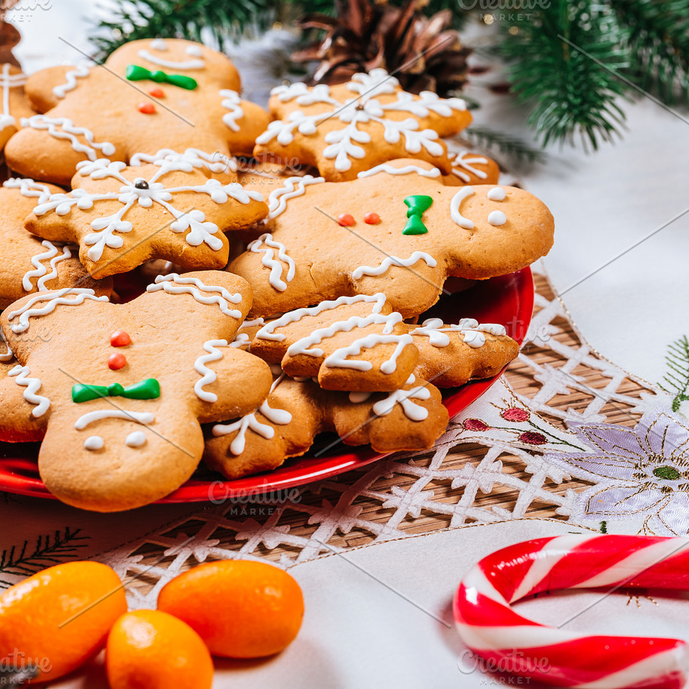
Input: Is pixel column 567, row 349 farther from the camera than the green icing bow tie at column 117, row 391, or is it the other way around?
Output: Pixel column 567, row 349
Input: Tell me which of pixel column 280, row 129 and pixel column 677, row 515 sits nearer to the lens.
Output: Pixel column 677, row 515
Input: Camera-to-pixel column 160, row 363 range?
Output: 41.6 cm
